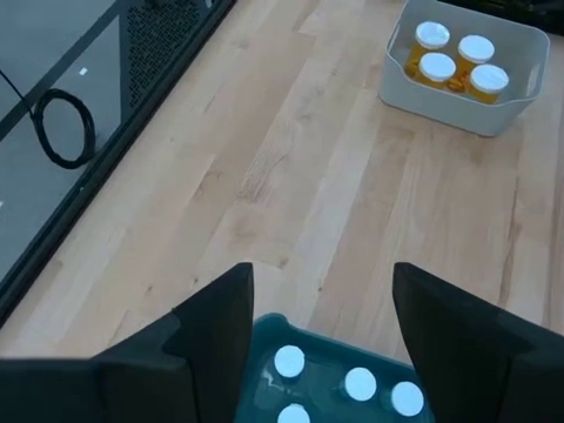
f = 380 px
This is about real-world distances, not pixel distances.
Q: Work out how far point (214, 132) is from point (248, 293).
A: 44.9 cm
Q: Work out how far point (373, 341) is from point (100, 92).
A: 168.4 cm
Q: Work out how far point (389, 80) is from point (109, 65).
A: 162.6 cm
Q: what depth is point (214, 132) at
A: 51.8 cm
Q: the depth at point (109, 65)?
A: 174.3 cm
